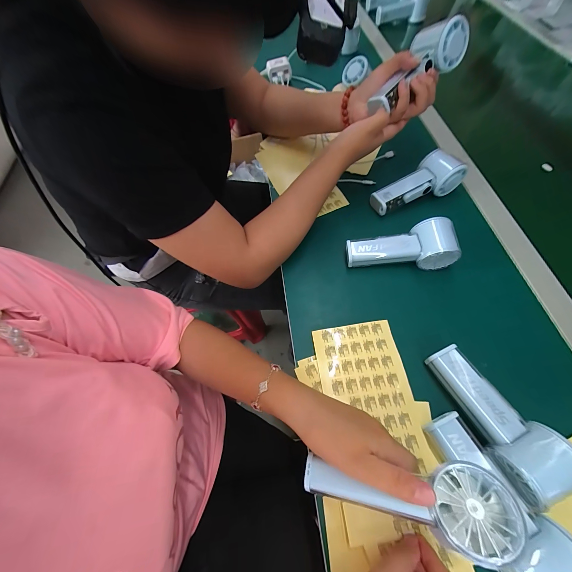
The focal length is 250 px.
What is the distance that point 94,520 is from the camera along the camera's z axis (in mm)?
184

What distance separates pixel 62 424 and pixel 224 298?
1.368 feet

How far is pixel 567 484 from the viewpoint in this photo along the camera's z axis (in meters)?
0.223

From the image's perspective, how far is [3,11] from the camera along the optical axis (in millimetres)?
226

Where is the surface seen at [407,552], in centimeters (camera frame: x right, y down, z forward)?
(10.9, 23.7, 22.0)

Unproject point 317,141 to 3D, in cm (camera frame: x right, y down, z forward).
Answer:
(6.8, -31.4, 53.6)

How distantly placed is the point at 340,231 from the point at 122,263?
0.458m

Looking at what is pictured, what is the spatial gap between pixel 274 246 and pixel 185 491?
1.151 ft

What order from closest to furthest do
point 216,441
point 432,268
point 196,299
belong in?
point 432,268
point 216,441
point 196,299

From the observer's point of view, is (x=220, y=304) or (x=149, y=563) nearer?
(x=149, y=563)

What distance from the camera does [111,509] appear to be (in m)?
0.194

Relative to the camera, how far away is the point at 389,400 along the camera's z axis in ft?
0.958

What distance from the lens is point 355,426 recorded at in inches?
8.46

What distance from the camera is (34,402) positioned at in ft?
0.581

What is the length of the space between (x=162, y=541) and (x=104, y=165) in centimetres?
38.3

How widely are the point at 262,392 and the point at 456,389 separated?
22.1cm

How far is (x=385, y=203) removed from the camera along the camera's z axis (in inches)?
16.20

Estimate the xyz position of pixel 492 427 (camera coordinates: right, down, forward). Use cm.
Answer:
(21.4, 14.6, 25.5)

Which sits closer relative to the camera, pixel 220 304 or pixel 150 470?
pixel 150 470

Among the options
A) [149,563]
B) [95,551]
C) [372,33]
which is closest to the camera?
[95,551]

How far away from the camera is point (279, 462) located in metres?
0.449

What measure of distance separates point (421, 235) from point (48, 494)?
460 millimetres
